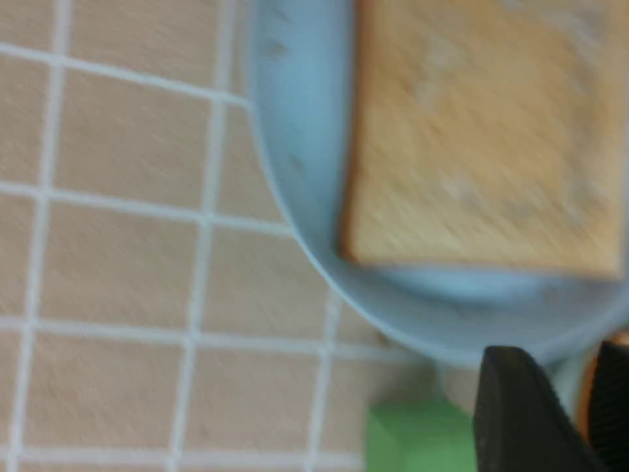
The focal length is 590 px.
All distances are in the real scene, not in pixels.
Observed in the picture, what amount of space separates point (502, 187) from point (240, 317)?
10.3 cm

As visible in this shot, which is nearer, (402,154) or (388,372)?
(402,154)

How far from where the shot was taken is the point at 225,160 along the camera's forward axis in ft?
0.65

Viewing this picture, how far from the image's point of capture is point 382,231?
19.4 cm

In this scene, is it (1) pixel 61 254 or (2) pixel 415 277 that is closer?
(1) pixel 61 254

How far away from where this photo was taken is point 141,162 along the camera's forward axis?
0.617 feet

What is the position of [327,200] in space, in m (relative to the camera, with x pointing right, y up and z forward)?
(0.004, 0.012, 0.200)

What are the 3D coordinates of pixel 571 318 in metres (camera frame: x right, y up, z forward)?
(0.099, -0.032, 0.225)

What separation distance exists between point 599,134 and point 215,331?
0.524ft

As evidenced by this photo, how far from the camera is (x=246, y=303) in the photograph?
20.1cm

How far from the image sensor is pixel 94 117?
0.18 meters

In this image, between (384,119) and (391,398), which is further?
(391,398)

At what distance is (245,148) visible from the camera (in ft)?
0.65

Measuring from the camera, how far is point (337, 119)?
20.5 centimetres

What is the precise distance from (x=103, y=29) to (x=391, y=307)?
128 millimetres

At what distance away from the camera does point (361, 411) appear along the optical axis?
21.7 cm

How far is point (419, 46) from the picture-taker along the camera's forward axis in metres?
0.20

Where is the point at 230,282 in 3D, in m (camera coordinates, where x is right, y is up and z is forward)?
(-0.028, -0.015, 0.199)

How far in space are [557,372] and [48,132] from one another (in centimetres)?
20.3

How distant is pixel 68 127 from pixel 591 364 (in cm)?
21.1

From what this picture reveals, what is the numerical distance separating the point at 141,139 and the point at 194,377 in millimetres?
79
